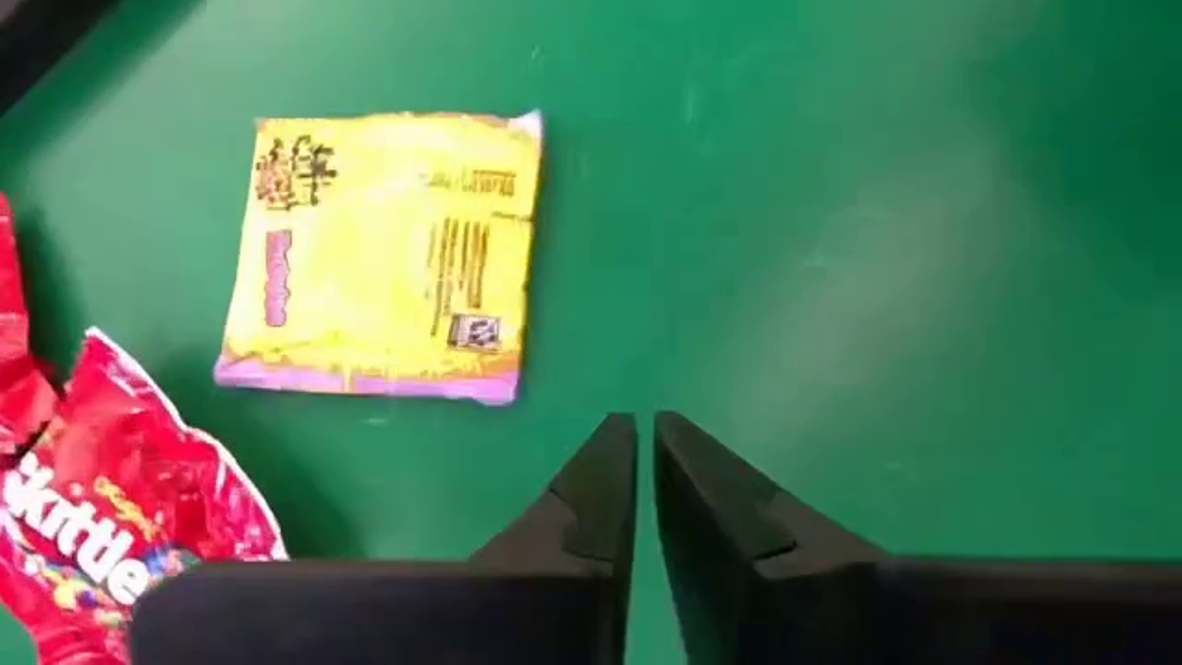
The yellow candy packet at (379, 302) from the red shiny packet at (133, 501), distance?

Roughly 7.4 centimetres.

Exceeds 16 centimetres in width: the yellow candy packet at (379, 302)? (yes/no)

No.

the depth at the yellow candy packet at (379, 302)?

Roughly 15.5 centimetres.

